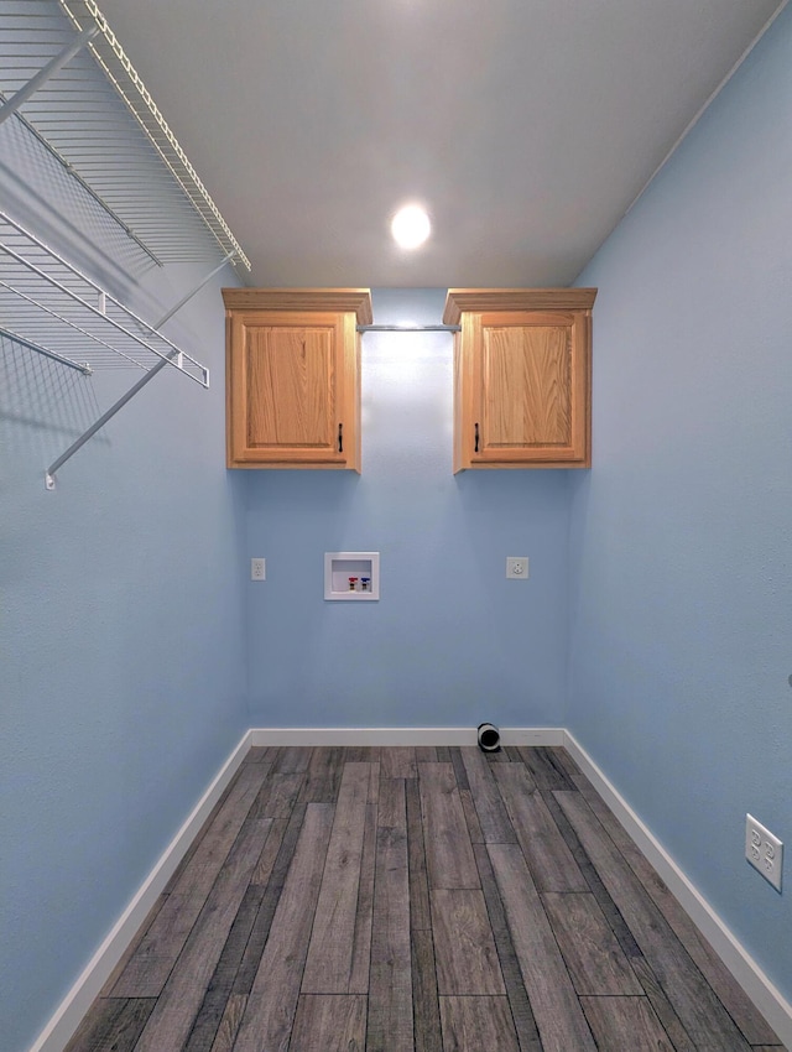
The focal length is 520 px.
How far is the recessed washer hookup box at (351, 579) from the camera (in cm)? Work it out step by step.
Opposite edges: (324, 576), (379, 576)
True size ≈ 28.9 cm
Apparent size = 379 - 324 = 55 px
Depth = focal length · true size / apparent size = 520 · 28.9 / 55 = 273.2 cm
